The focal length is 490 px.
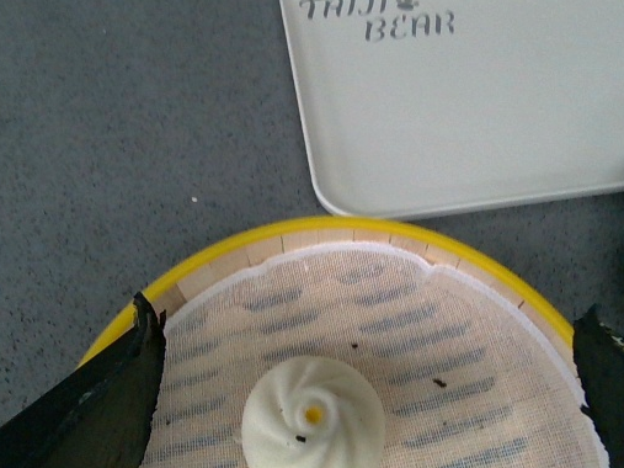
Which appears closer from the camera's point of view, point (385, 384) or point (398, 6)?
point (385, 384)

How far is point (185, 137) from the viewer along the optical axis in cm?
33.9

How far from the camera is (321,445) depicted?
0.177 m

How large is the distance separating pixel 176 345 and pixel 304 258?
7.2cm

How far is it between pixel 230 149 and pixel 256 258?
0.400 ft

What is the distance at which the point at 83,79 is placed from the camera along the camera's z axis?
14.93 inches

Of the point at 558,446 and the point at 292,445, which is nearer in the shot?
the point at 292,445

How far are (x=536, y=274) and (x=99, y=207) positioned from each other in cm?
26.7

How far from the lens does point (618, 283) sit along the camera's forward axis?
275 millimetres

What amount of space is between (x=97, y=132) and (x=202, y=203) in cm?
10.6

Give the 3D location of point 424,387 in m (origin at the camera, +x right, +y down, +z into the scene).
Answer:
(0.051, 0.069, 0.221)

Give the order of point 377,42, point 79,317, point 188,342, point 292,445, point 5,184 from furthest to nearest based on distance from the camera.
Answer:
point 377,42, point 5,184, point 79,317, point 188,342, point 292,445

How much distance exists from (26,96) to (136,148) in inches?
4.37

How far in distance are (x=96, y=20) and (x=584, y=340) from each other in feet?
1.492

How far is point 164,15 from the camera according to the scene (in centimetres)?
42.3

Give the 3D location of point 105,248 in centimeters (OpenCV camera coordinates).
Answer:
(-12.3, 0.8, 29.4)

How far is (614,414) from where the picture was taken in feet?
0.279

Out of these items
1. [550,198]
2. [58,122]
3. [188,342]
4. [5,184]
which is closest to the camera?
[188,342]

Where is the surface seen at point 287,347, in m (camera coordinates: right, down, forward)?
(-0.011, 0.053, 0.231)

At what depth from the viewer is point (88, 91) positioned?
0.371 meters

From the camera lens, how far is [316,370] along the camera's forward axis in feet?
0.653

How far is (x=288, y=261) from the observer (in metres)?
0.241
